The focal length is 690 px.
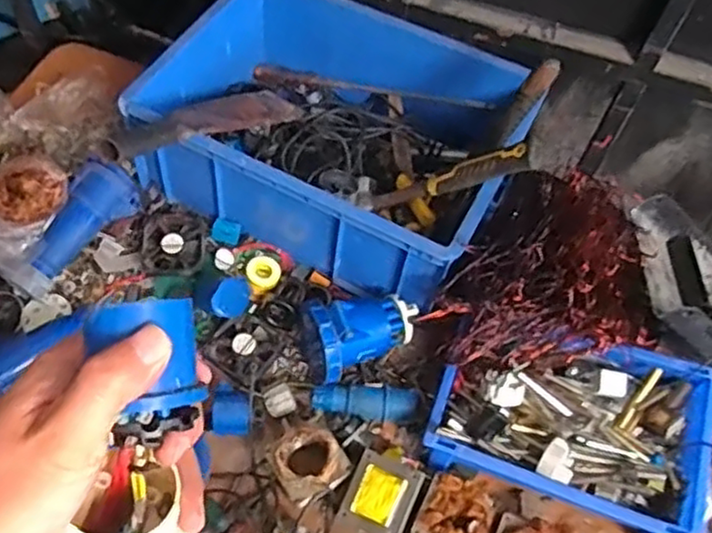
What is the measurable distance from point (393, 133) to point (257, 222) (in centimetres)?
25.1

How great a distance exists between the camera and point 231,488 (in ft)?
2.630

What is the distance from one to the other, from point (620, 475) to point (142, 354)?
0.689 m

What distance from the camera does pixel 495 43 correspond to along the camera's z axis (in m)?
1.062

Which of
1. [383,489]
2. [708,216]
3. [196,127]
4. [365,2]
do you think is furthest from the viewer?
[708,216]

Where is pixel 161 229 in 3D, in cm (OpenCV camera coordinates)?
(-27.0, -5.1, 94.6)

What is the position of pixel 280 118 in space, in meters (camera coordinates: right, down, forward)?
(-0.111, -0.216, 1.016)

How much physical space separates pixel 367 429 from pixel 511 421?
0.173 metres

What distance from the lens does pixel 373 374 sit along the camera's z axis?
90.6 centimetres

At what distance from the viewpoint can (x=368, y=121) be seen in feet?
3.477

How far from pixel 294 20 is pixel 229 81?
14.1cm

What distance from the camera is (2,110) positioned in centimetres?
106.8

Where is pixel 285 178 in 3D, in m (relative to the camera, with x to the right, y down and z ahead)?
(-0.086, -0.107, 0.846)

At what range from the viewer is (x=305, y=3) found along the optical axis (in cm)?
110.1

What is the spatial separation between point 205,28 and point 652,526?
85.3cm

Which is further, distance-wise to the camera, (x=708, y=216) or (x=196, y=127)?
(x=708, y=216)

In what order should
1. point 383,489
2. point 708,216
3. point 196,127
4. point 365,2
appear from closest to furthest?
1. point 383,489
2. point 196,127
3. point 365,2
4. point 708,216

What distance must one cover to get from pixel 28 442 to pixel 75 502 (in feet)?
0.090

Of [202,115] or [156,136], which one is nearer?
[156,136]

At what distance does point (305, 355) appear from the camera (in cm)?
91.6

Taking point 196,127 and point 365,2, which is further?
point 365,2

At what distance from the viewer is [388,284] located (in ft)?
3.019

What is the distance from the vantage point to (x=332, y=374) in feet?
2.708
